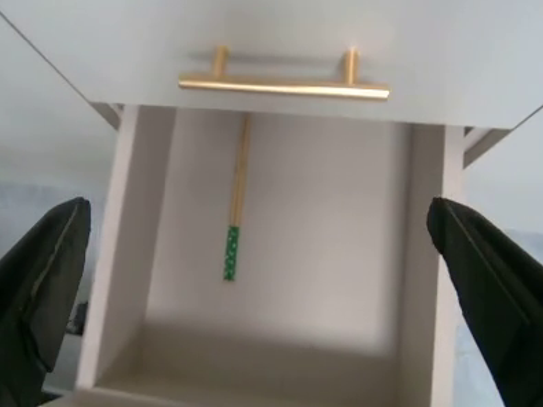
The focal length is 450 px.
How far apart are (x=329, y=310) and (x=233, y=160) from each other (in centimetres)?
23.5

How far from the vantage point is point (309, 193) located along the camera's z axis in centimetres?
60.1

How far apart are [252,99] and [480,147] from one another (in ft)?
0.746

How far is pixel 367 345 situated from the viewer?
0.580 m

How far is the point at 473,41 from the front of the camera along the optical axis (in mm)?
272

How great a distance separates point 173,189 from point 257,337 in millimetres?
229

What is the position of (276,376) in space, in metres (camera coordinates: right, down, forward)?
(0.007, 0.225, 0.581)

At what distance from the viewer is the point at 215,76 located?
0.315 m

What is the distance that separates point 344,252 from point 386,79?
1.027ft

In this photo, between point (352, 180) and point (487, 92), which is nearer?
point (487, 92)

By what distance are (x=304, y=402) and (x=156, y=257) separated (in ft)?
0.870

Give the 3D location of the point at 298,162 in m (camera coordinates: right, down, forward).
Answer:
(0.035, -0.053, 0.603)

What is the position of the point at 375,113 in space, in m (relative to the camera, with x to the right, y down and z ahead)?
(0.082, -0.071, 0.371)

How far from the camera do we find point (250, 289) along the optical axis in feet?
1.969

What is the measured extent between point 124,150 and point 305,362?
0.348 metres

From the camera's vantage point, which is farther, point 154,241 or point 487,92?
point 154,241

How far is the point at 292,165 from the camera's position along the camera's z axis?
603 millimetres

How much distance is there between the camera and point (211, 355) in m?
0.584

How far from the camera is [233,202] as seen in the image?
0.608m

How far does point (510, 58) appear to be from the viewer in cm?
28.6
